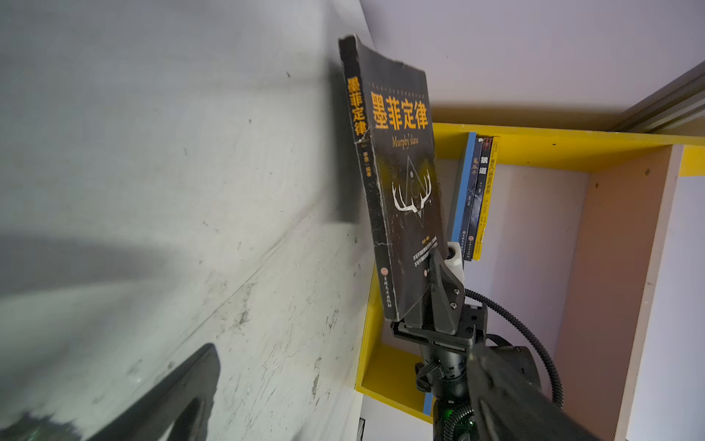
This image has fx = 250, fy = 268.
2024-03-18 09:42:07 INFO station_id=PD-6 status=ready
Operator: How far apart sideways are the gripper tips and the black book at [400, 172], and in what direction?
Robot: Right by 0.054 meters
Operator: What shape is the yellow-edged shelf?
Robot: Rectangular, like an open box
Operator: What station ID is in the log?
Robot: The station ID in the log is PD-6.
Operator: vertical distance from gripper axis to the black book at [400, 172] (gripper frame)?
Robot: Up by 0.018 meters
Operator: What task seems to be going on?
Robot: A robot arm seems to be moving a book to or from a shelf.
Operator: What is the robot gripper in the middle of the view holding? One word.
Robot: Book
